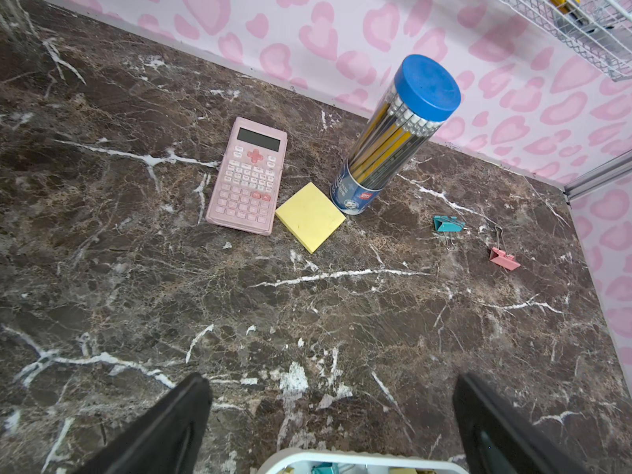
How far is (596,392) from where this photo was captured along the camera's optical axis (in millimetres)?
433

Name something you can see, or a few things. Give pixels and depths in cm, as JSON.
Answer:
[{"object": "bench", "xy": [249, 328], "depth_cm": 31.8}, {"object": "pink clip", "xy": [504, 258], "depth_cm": 45.8}, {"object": "teal clip", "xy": [448, 224], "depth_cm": 44.5}]

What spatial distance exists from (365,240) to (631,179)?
684mm

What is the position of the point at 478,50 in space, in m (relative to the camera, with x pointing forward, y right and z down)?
(0.423, 0.271, -0.289)

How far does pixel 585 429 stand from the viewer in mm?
400

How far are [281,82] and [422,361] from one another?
48.0 centimetres

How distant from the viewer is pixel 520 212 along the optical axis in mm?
545

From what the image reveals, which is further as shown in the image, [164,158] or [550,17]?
[164,158]

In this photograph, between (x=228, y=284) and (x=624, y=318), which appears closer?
(x=228, y=284)

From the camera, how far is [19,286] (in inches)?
10.81

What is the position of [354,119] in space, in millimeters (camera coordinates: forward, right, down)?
(497, 74, -208)

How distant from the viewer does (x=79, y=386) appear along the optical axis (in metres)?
0.260

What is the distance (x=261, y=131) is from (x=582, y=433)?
2.197ft

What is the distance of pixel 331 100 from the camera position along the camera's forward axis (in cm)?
50.1

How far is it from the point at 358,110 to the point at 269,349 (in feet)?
1.400

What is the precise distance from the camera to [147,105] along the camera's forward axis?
0.383m

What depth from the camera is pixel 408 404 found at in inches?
13.26
